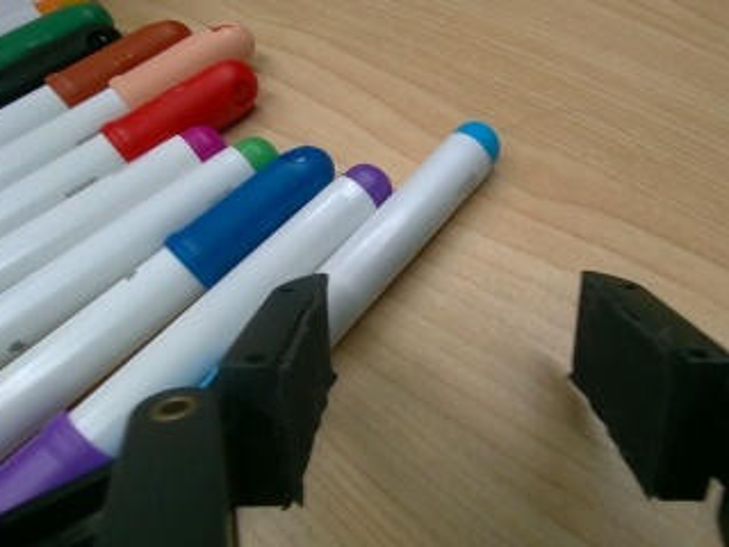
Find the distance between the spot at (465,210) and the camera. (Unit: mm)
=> That's 137 mm.
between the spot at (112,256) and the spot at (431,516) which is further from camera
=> The spot at (112,256).
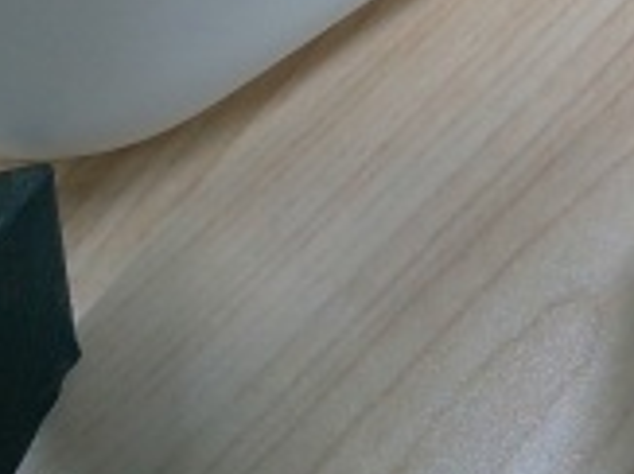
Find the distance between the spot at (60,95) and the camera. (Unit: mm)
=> That's 90 mm.
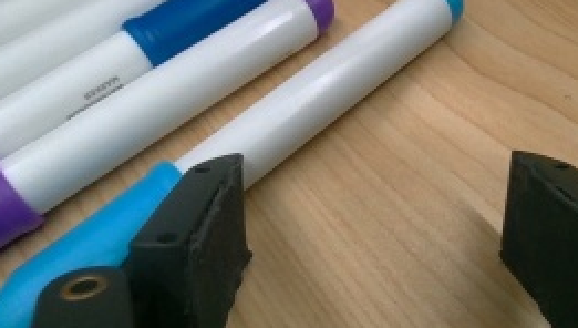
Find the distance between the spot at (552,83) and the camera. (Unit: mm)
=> That's 123 mm.
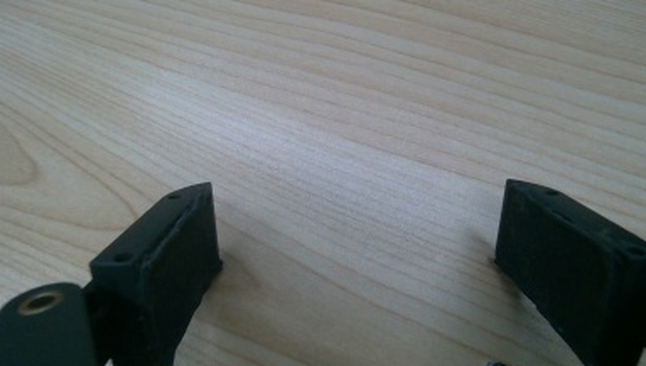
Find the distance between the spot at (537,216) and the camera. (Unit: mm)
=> That's 74 mm.
